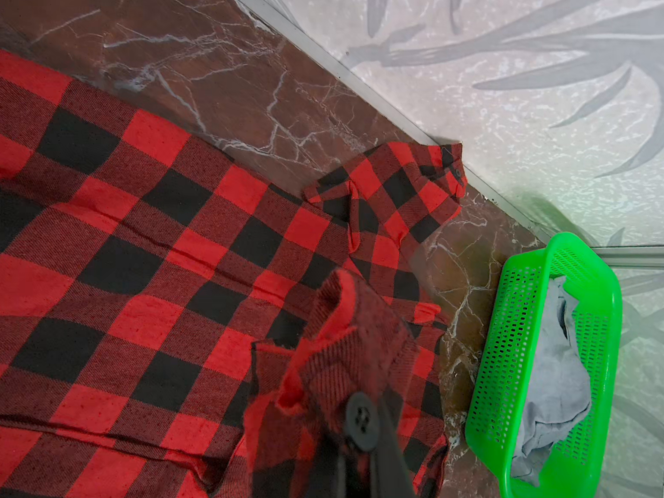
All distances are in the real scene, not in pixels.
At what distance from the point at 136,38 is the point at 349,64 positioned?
22.8cm

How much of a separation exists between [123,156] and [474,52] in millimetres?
357

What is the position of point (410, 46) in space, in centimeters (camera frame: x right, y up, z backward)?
(9.2, 21.8, -32.8)

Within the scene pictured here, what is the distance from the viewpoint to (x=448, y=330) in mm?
430

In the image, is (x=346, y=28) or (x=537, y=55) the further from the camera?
(x=346, y=28)

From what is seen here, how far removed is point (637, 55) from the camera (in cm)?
24.1

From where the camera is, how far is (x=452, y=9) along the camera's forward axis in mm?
274

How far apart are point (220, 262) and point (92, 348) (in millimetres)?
115

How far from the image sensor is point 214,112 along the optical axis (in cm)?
30.5

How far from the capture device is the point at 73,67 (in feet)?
0.868

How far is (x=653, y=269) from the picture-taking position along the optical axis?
47.7cm

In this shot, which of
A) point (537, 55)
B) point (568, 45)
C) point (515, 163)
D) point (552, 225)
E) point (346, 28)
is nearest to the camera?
point (568, 45)

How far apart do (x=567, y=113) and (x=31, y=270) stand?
20.84 inches

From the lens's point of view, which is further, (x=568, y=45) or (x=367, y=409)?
(x=568, y=45)

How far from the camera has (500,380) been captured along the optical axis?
399mm

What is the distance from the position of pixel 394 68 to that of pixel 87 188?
33.9 cm

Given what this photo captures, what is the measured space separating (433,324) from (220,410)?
0.915 feet

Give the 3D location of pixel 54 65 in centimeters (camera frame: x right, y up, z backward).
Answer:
(-22.1, 13.8, -26.0)

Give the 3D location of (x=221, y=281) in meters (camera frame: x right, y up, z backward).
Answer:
(-0.102, -0.029, -0.285)

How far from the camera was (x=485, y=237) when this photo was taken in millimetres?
468

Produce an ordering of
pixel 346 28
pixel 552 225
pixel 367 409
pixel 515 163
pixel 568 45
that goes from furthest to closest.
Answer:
1. pixel 552 225
2. pixel 515 163
3. pixel 346 28
4. pixel 568 45
5. pixel 367 409

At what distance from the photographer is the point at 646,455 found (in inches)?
16.41

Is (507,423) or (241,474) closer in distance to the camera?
(241,474)
